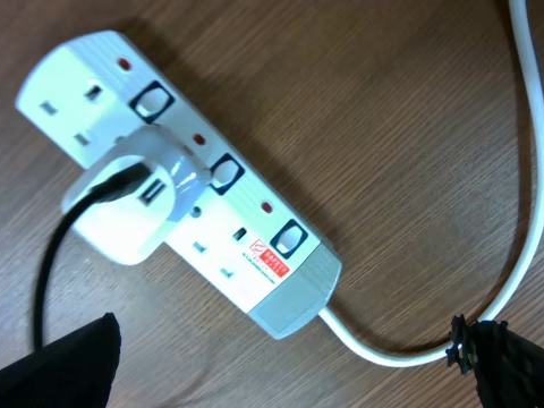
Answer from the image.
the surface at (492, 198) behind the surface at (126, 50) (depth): 0.04 meters
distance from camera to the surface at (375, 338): 0.26 meters
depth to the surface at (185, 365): 0.27 meters
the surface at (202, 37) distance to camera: 0.21 meters
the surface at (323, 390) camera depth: 0.27 meters
